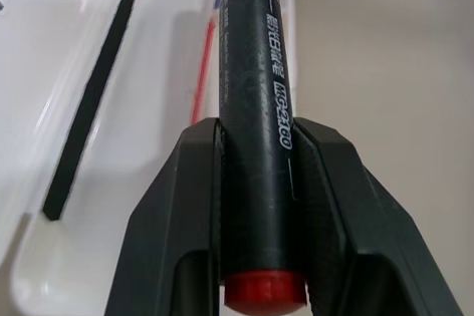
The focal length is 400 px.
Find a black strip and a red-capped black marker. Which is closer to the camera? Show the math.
Black strip: at (84, 116), depth ≈ 17.8 cm
Red-capped black marker: at (261, 252), depth ≈ 7.4 cm
Compare the depths: 7.4 < 17.8
Closer: red-capped black marker
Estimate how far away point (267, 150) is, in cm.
8.6
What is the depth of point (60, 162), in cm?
16.2
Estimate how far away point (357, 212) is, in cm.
6.3
